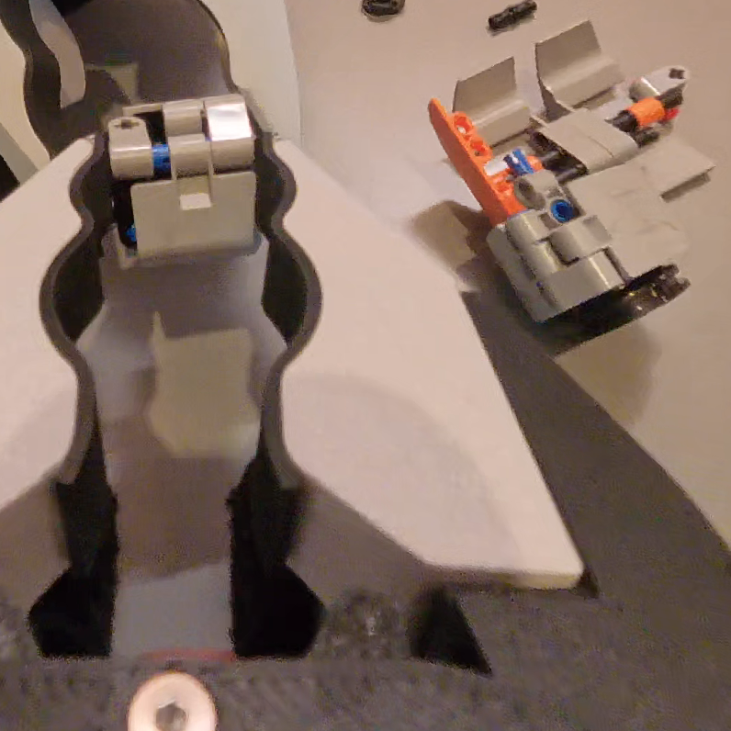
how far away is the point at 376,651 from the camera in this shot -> 0.064m
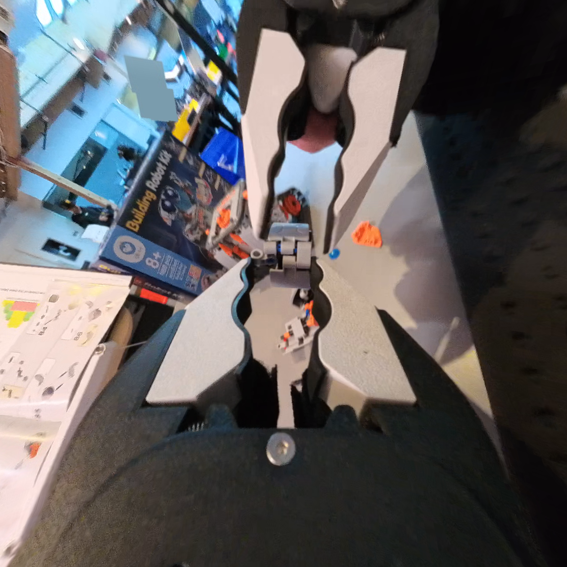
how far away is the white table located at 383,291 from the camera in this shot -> 0.255m
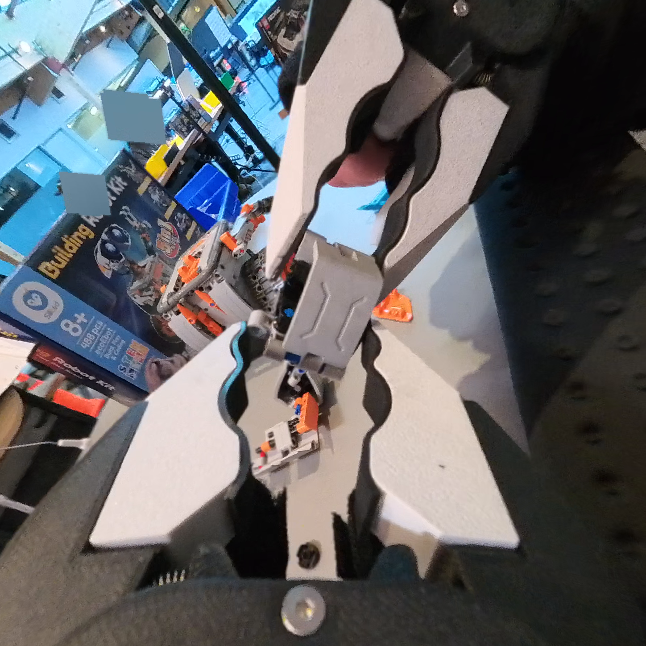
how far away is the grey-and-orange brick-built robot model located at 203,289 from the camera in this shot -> 0.341m
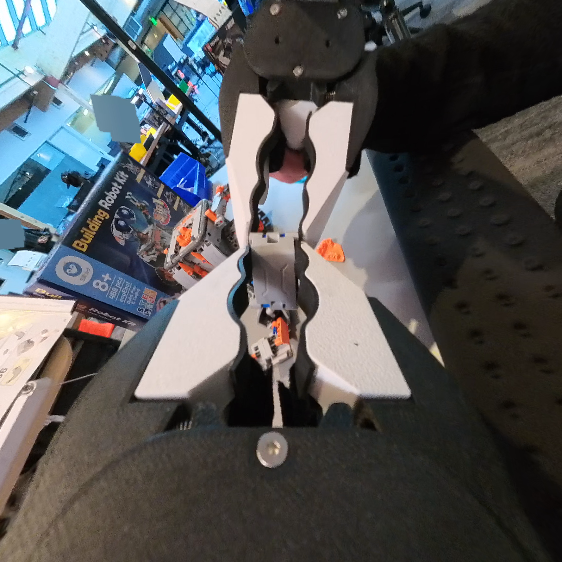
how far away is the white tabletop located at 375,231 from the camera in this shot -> 0.297m
